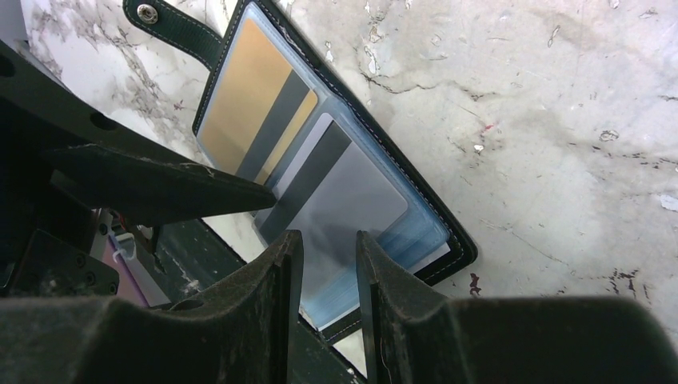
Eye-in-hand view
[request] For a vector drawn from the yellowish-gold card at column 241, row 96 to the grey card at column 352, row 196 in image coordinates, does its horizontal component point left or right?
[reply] Right
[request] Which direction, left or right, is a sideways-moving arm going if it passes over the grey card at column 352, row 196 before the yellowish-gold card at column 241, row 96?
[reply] Left
